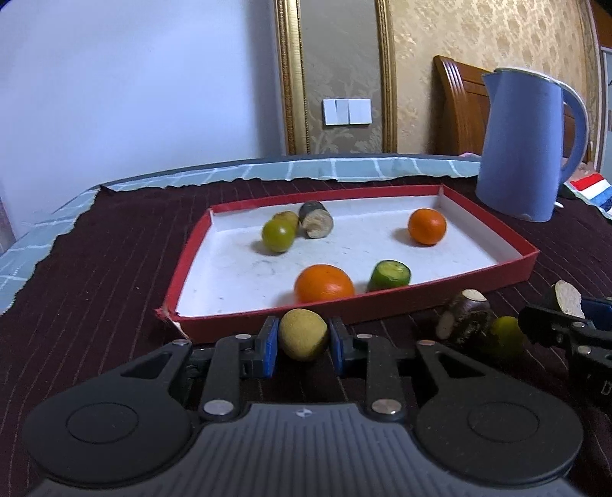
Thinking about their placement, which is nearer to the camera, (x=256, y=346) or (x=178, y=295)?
(x=256, y=346)

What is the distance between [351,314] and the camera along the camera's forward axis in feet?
0.620

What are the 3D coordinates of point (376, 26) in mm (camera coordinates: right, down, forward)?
(246, -778, 723)

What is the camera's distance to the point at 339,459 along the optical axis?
0.044m

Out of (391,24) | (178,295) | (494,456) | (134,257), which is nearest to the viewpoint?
(494,456)

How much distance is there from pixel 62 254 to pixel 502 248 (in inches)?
23.08

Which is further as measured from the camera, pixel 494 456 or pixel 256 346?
pixel 256 346

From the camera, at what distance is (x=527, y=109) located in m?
0.268

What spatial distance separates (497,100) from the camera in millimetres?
307

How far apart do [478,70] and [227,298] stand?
52.81 inches

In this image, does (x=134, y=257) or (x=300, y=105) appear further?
(x=300, y=105)

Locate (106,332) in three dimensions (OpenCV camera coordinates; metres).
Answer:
(-0.170, 0.067, 0.197)

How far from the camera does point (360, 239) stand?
0.301 metres

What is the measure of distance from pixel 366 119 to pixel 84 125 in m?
1.003

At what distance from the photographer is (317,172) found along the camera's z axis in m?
0.538

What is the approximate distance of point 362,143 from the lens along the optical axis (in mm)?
923

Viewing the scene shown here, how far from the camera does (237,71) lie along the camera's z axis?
783 mm

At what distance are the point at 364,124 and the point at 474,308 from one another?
2.887ft

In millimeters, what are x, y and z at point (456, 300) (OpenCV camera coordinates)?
(99, 30, 167)

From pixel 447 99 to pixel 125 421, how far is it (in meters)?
1.203

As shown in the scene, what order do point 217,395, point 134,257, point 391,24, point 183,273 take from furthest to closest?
point 391,24 → point 134,257 → point 183,273 → point 217,395

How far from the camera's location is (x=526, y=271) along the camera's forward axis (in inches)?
8.26

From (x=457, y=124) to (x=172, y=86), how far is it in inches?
40.18
